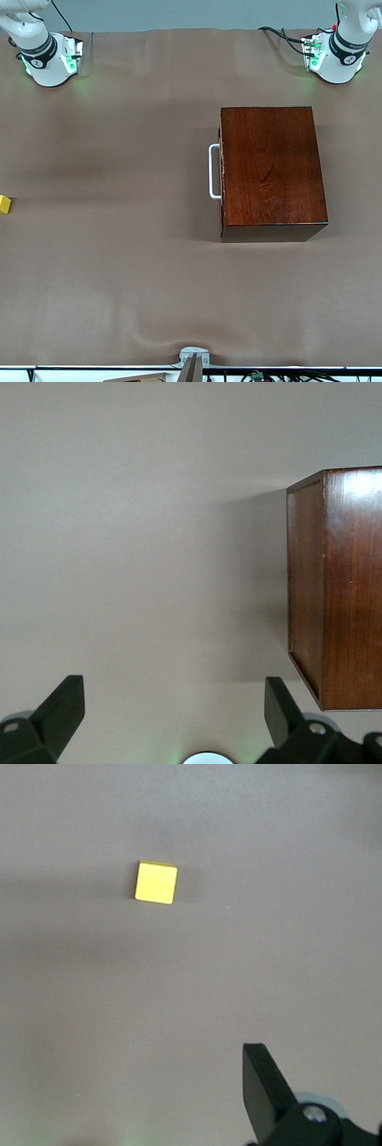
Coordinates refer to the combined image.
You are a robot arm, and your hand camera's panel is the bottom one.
In which direction and by how much should the end effector translate sideways to align with the yellow block located at [156, 882], in mm? A rough figure will do. Digits only. Count right as positive.
+31
Along the approach direction, how far is the yellow block located at [156, 882] past the fingertips, in mm? A rough figure will do. Digits only.
415
